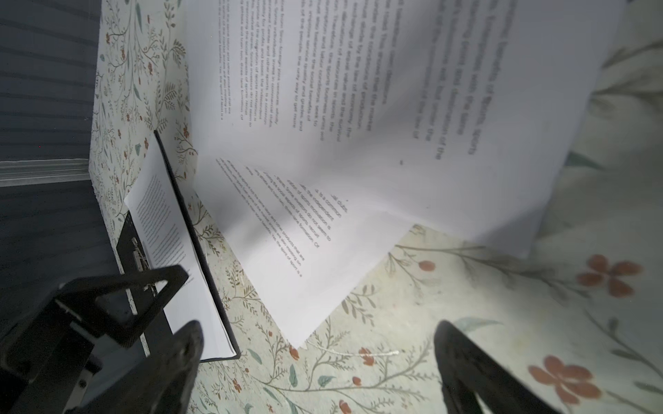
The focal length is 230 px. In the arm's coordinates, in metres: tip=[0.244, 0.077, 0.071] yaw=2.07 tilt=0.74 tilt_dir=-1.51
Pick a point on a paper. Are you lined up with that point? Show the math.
Paper: pixel (415, 107)
Where the gripper would land if it went straight down: (381, 275)
Offset right in the image: about 0.014 m
Offset up in the image: about 0.089 m
Image right, in the arm's axes = (cos(yaw), sin(yaw)) = (cos(2.07), sin(2.07)) = (-0.479, 0.878)
Image up, in the arm's axes = (-sin(yaw), cos(yaw)) = (-0.878, -0.479)
Move = offset right * image right + offset up * image up = 0.014 * (-0.479, 0.878) + 0.089 * (-0.878, -0.479) = (-0.085, -0.030) m
New position = tip + move = (0.244, 0.077) + (-0.085, -0.030) = (0.159, 0.047) m
Distance to move = sqrt((-0.085)^2 + (-0.030)^2) = 0.090 m
Lined up (within 0.02 m)? 0.090 >= 0.02, so no
